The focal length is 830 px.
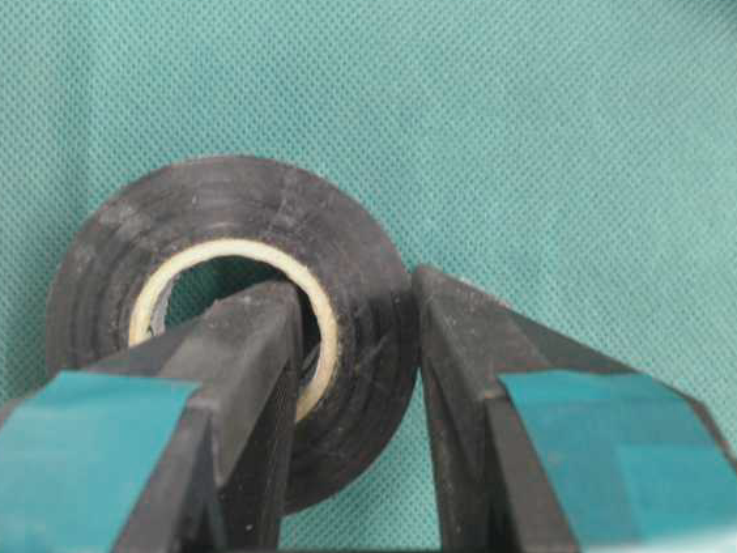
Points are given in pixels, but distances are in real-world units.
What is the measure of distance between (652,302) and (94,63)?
0.109 metres

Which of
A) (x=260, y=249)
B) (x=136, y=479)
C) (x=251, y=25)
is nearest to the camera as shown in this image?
(x=136, y=479)

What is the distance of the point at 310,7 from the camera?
14.1 centimetres

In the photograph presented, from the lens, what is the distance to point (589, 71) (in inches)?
5.73

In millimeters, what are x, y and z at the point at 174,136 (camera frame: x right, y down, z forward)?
(-34, -25, 145)

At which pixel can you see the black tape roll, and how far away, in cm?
(366, 313), 12.3 cm

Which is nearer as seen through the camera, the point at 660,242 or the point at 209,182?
the point at 209,182

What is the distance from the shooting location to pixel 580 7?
14.3 cm

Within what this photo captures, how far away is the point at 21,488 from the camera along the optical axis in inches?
2.54

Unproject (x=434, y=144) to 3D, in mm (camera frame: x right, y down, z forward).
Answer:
(12, -23, 147)

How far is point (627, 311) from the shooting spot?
0.507 feet

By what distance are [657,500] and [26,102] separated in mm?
122

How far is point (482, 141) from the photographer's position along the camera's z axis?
0.483ft

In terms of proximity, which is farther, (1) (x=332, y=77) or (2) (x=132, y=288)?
(1) (x=332, y=77)

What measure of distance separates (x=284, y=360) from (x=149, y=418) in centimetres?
3.7

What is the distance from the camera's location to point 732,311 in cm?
15.5

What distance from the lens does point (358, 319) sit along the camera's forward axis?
0.402ft
